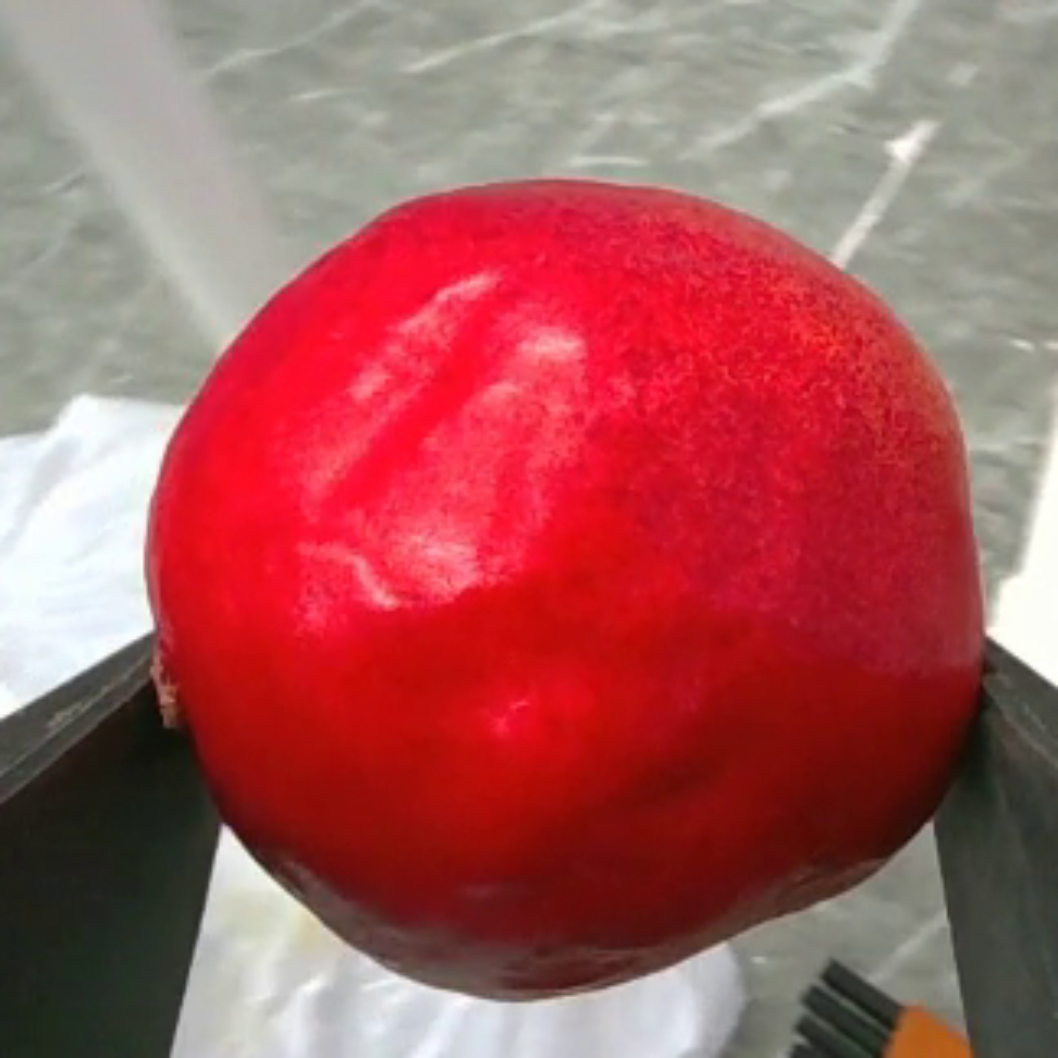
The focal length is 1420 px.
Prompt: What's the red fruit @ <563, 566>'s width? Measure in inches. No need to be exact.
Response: 3 inches

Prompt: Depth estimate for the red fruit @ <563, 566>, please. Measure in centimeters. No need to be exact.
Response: 10 centimeters

